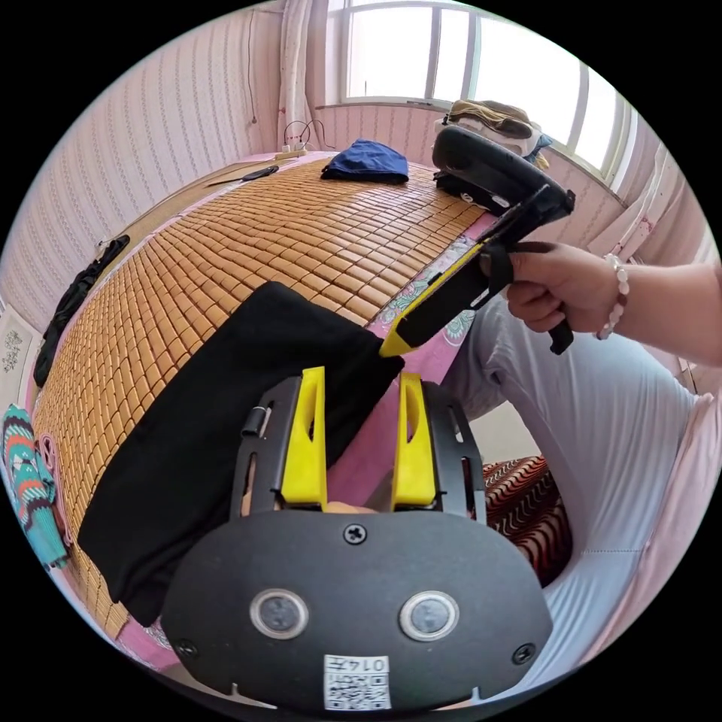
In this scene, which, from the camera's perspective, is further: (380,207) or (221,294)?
(380,207)

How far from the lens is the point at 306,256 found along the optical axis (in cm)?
32.6

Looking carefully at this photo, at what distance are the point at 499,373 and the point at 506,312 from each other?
100 millimetres

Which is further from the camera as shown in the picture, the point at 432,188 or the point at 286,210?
the point at 432,188

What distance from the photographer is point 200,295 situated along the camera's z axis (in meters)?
0.297

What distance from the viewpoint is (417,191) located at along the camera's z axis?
1.697 ft

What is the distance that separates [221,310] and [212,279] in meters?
0.112

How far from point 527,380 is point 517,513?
22.3 cm

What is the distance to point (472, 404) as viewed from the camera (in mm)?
448

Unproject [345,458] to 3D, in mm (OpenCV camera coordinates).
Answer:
(-17, 89, 200)

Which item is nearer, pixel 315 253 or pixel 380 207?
pixel 315 253

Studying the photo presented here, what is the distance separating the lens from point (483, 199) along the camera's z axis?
1.532ft

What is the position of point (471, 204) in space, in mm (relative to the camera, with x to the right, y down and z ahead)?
(347, -523, 498)

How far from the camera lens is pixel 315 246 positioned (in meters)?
0.342

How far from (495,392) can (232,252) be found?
0.619 meters

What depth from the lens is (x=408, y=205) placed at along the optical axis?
451 mm

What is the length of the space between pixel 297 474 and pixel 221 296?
0.343 meters

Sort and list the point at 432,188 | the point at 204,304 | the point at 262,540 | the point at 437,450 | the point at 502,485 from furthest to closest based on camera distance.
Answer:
the point at 432,188 → the point at 502,485 → the point at 204,304 → the point at 437,450 → the point at 262,540

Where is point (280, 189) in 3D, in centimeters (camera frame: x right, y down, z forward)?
(-27.8, -60.5, 53.1)

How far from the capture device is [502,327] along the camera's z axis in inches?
11.13

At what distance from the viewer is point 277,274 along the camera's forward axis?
0.307 metres

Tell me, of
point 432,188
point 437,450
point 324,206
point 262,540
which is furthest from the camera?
point 432,188

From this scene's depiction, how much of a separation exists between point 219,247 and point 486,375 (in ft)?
2.037
